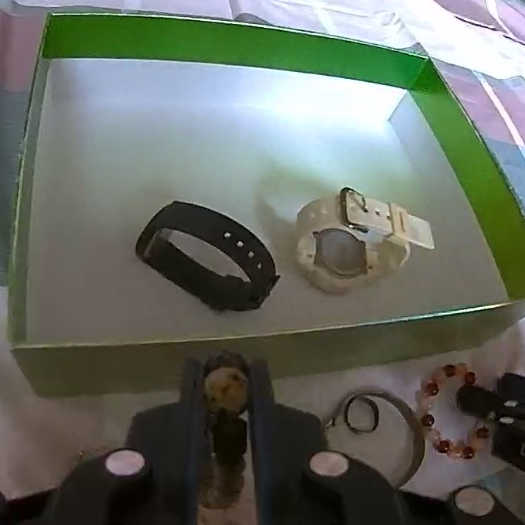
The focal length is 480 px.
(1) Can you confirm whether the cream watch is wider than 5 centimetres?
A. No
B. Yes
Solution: B
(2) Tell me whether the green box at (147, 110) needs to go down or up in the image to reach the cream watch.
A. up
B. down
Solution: B
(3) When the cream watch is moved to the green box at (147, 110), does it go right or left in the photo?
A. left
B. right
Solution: A
